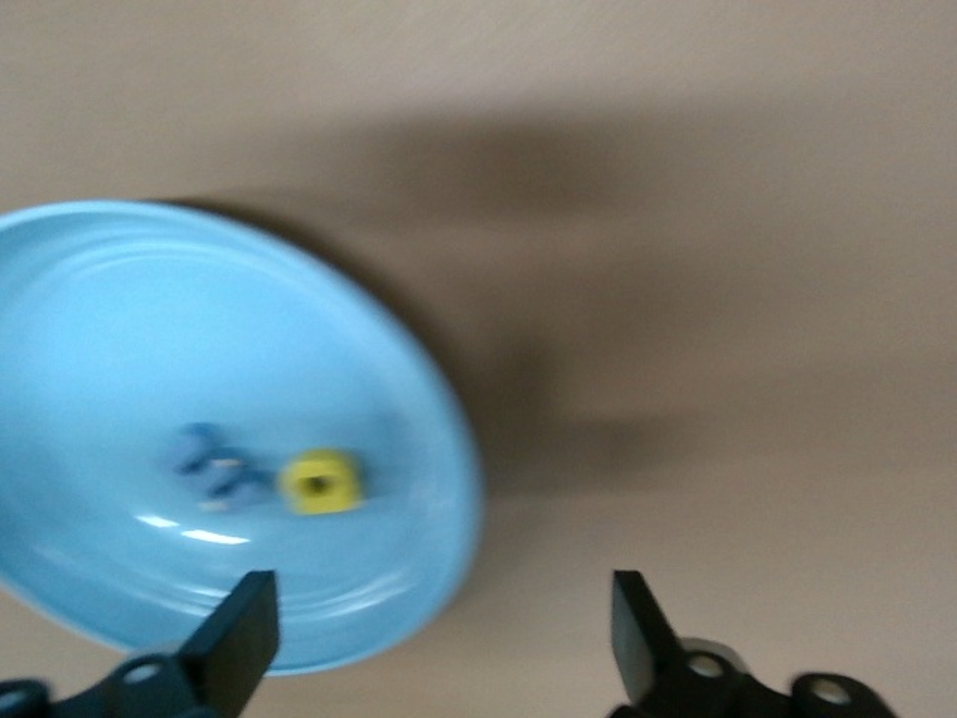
Where is the blue plate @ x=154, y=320 left-right relative to the gripper fingers, and how far? Reply in plain English.
Answer: The sideways correction needed to align the end effector with the blue plate is 0.100 metres left.
In the eye-in-hand camera, how far vertically is the blue plate from the gripper's approach line? Reply in plain English.
Answer: According to the wrist camera, the blue plate sits relative to the claw's center line at 0.074 metres up.
